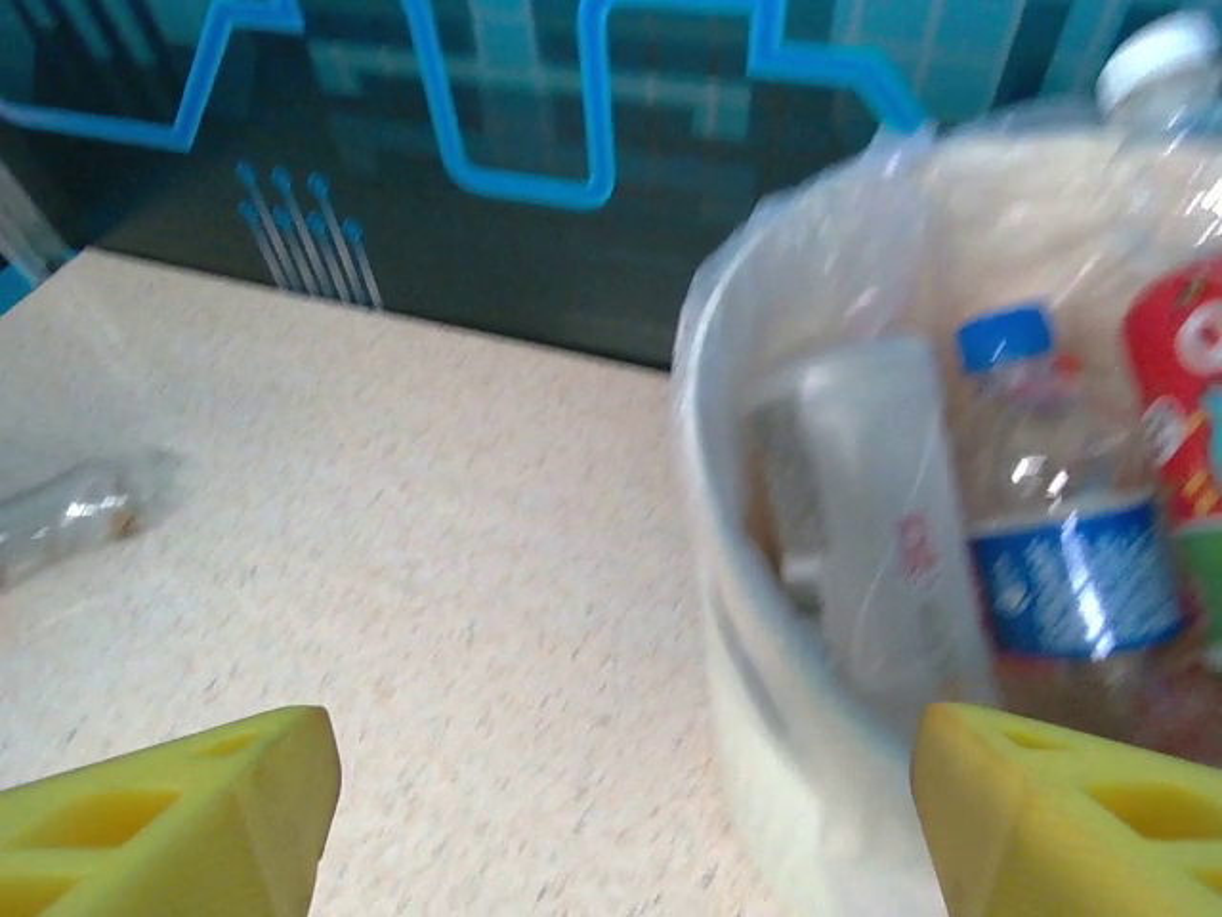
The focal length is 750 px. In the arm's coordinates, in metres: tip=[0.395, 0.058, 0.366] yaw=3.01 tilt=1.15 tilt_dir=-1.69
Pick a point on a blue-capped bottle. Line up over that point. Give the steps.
Blue-capped bottle: at (1051, 537)
Where the gripper would land: below the image
Error right in the image ≈ 0.131 m
Error up in the image ≈ 0.099 m
Image right, in the arm's axes = (cos(yaw), sin(yaw)) = (cos(3.01), sin(3.01)) = (-0.991, 0.131)
Image up, in the arm's axes = (-sin(yaw), cos(yaw)) = (-0.131, -0.991)
Move = error right × image right + error up × image up = 0.131 × (-0.991, 0.131) + 0.099 × (-0.131, -0.991) = (-0.143, -0.081) m
New position = tip + move = (0.395, 0.058) + (-0.143, -0.081) = (0.252, -0.023) m
Length of the move = √((-0.143)² + (-0.081)²) = 0.164 m
Lined up before moving (within 0.02 m)? 0.164 ≥ 0.02, so no
